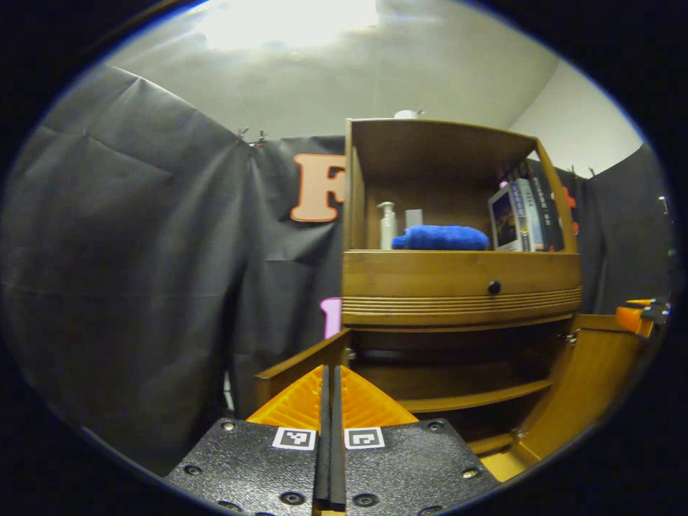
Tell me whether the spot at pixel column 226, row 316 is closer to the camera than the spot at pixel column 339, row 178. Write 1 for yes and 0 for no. 1
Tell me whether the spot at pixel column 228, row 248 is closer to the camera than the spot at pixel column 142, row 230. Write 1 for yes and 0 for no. 0
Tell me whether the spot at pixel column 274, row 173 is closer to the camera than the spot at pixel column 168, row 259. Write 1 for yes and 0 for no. 0
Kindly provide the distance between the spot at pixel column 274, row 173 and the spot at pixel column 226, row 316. ~20.3 inches
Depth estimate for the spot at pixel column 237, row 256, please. ~21.4 inches
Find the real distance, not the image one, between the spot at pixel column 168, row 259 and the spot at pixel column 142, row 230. ~3.8 inches
